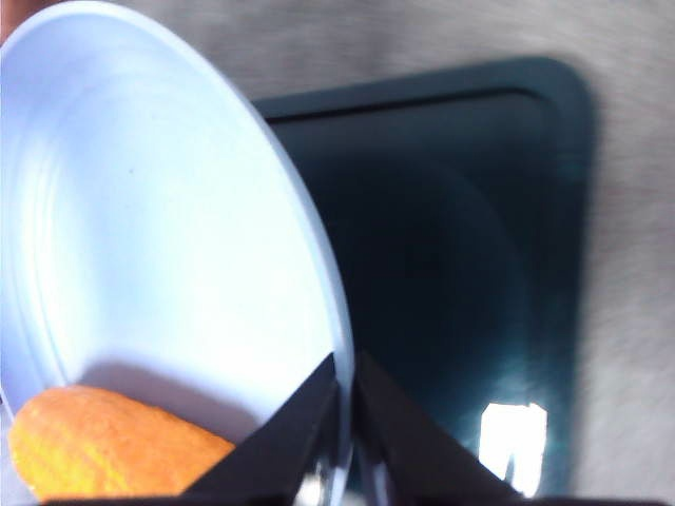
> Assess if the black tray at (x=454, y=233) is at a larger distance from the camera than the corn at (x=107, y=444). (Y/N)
Y
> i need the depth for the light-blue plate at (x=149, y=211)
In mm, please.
Looks like 175 mm.
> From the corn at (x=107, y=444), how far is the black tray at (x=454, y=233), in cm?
About 13.8 cm, straight-line.
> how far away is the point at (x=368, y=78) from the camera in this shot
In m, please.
It's 0.206 m away.
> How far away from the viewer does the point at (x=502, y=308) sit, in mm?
Approximately 168 mm.
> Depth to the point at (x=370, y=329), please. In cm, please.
It's roughly 19.5 cm from the lens.
